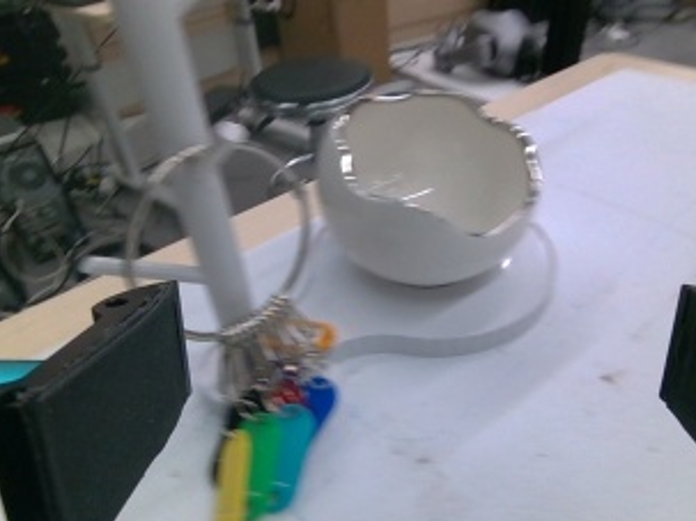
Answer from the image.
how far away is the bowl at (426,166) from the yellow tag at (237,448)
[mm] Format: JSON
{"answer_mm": 220}
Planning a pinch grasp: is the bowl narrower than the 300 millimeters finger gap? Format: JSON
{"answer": true}
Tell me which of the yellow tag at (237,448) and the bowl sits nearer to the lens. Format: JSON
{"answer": "yellow tag"}
